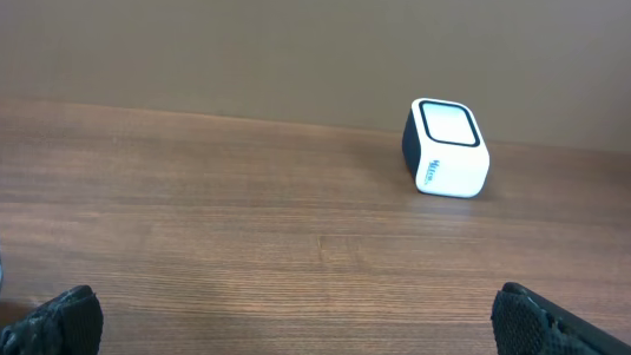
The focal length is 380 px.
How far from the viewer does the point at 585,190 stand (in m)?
0.573

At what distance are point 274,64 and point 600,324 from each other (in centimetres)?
49.3

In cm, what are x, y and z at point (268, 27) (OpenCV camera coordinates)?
(-6.9, -21.7, 54.9)

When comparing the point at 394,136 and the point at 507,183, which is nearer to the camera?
the point at 507,183

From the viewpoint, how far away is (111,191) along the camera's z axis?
1.316ft

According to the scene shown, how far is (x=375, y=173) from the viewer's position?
0.523 m

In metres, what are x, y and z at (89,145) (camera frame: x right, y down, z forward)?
(-0.288, -0.040, 0.472)

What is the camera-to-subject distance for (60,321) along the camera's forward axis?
0.076m

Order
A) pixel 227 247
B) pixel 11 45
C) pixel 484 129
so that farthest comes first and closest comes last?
pixel 484 129, pixel 11 45, pixel 227 247

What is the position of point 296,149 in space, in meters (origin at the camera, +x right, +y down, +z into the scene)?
(-0.028, -0.041, 0.549)

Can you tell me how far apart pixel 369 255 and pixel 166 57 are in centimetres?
41.4

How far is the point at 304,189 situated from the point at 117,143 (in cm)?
25.4

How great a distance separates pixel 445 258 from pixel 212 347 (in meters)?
0.240

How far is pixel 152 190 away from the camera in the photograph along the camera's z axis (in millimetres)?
413

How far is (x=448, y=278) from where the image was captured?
0.367m

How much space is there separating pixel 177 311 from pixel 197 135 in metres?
0.308

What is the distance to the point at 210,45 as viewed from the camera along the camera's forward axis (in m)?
0.554

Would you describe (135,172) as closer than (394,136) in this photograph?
Yes

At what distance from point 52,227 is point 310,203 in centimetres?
25.7

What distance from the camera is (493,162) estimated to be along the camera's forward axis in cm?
60.9

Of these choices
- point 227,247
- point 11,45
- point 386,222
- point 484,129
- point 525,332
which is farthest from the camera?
point 484,129

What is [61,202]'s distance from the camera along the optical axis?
0.373m

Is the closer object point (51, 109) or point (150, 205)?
point (150, 205)
